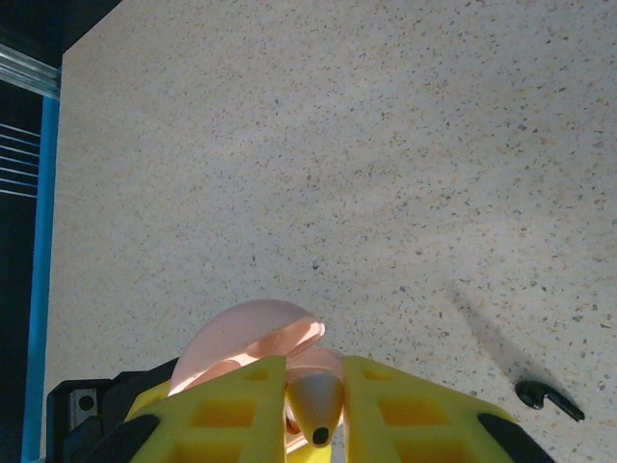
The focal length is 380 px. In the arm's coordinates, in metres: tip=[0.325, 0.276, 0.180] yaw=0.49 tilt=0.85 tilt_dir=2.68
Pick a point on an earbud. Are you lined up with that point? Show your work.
Earbud: at (315, 406)
Where the gripper would land if lowered straight down: (315, 375)
Offset right in the image ~ 0.007 m
Offset up in the image ~ -0.004 m
Image right, in the arm's axes = (cos(yaw), sin(yaw)) = (cos(0.49), sin(0.49)) = (0.882, 0.471)
Image up, in the arm's axes = (-sin(yaw), cos(yaw)) = (-0.471, 0.882)
Move = offset right * image right + offset up * image up = 0.007 * (0.882, 0.471) + (-0.004) * (-0.471, 0.882) = (0.008, 0.000) m
New position = tip + move = (0.325, 0.276) + (0.008, 0.000) = (0.333, 0.276) m
Distance to move = sqrt(0.008**2 + 0.000**2) = 0.008 m
Lined up (within 0.02 m)? 0.008 < 0.02, so yes
